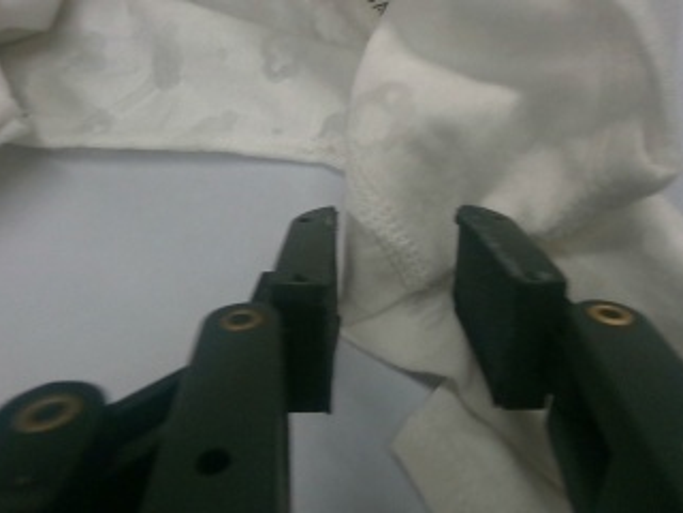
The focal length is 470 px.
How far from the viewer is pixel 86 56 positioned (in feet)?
0.543

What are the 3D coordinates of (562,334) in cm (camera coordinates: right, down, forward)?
(3.3, 1.2, 6.8)

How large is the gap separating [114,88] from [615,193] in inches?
6.05

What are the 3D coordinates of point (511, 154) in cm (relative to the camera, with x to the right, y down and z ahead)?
(3.5, -2.1, 9.5)

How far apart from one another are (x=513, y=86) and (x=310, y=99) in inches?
2.49

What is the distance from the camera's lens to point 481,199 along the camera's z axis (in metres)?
0.097

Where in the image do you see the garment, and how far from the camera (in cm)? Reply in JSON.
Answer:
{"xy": [468, 118], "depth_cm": 9.0}

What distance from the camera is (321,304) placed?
71mm

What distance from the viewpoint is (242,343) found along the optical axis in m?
0.065

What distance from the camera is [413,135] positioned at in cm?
8.9

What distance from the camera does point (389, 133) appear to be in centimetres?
9.0

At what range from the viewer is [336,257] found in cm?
8.4

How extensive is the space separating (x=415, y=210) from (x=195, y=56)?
0.099 meters

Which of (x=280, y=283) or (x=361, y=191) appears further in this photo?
(x=361, y=191)

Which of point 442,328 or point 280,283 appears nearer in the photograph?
point 280,283

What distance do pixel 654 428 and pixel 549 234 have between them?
5.2 cm

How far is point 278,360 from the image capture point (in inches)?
2.43
